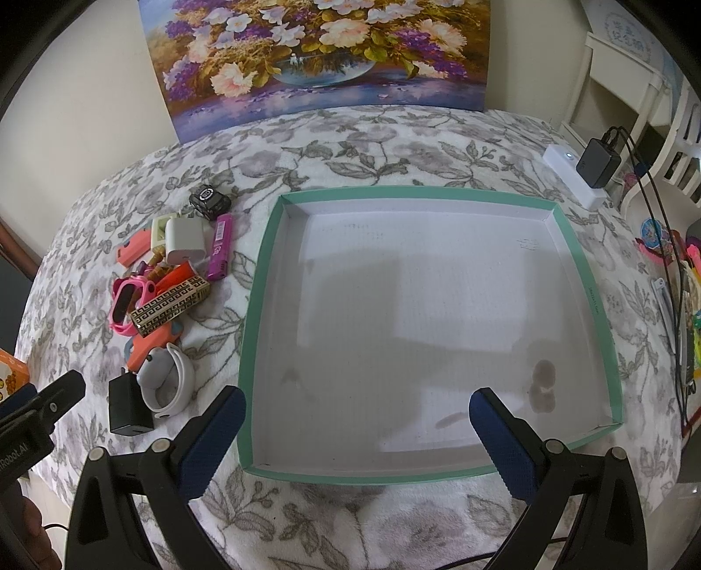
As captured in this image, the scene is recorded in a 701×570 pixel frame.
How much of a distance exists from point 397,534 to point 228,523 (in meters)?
0.13

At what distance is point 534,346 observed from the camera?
7.19 inches

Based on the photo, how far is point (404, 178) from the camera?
0.892ft

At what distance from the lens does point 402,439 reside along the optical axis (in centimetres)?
16.5

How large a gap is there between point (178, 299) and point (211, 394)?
0.09 metres

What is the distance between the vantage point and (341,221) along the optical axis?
24.5 centimetres

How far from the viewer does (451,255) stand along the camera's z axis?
221mm

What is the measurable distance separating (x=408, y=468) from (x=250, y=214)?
0.915ft

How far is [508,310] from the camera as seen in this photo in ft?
0.65

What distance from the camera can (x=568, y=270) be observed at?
206 mm

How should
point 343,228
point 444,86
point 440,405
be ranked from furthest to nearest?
point 444,86 > point 343,228 > point 440,405

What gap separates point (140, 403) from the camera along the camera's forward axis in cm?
16.8

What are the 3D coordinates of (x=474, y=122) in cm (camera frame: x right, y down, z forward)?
(19.7, -30.9, 33.6)

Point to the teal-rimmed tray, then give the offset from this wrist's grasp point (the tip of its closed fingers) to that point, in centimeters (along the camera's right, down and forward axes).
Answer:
(259, 281), offset (-7.5, -5.8, 6.9)

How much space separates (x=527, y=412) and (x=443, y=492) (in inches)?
3.39

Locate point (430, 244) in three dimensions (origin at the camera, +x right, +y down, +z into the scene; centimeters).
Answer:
(6.6, -5.7, 22.8)

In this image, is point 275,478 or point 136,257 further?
point 136,257

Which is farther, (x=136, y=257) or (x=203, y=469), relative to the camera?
(x=136, y=257)
